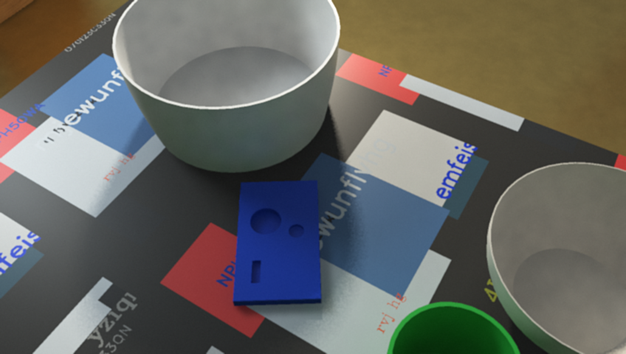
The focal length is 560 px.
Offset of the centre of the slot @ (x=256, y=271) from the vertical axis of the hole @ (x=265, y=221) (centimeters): 5.2
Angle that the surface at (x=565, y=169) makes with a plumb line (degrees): 4
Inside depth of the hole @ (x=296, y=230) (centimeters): 0.4
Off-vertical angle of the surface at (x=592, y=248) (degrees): 41
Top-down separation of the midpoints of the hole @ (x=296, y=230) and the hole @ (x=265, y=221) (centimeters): 3.0
